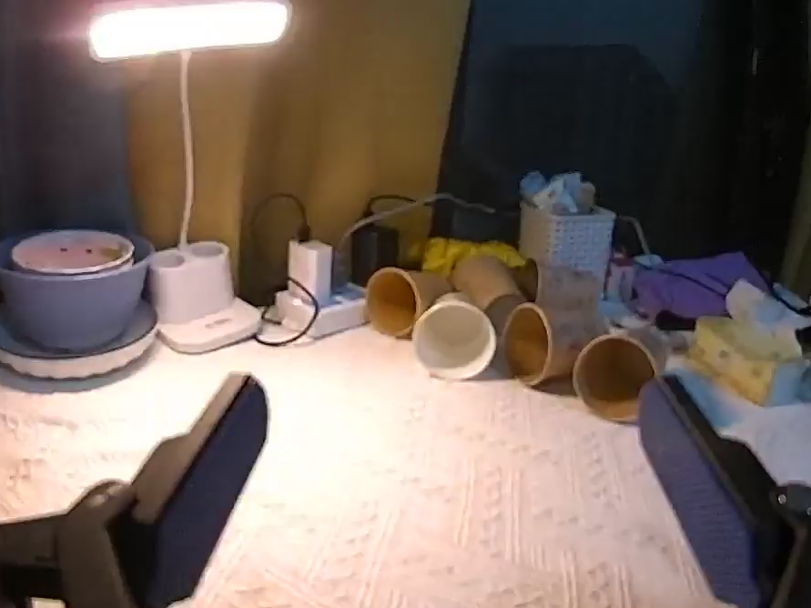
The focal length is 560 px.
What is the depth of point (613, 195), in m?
1.124
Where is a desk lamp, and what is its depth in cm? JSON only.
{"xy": [191, 288], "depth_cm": 50.1}
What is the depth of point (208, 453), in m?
0.083
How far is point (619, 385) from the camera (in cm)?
46.2
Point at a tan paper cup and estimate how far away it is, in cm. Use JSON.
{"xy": [399, 296], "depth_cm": 58.3}
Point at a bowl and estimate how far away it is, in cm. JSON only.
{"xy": [70, 312], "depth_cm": 37.3}
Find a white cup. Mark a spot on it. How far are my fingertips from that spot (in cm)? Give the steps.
Where the fingertips would meet: at (448, 384), depth ≈ 13.1 cm
White cup: at (454, 341), depth ≈ 49.4 cm
Ahead = object depth - fingertip depth = 49.4 - 13.1 = 36.3 cm
Right of the fingertips ≈ 0.5 cm
Down from the fingertips ≈ 5.7 cm
Total distance = √(ahead² + right² + down²) = √(36.3² + 0.5² + 5.7²) = 36.7 cm
